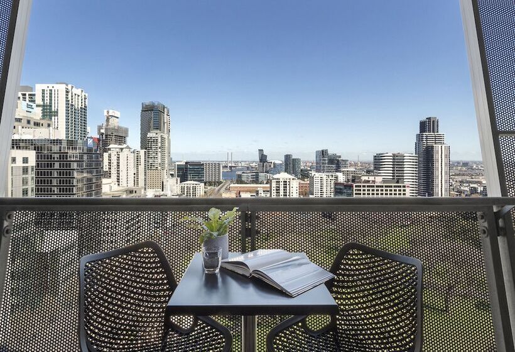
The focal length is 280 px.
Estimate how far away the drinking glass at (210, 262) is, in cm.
125.4
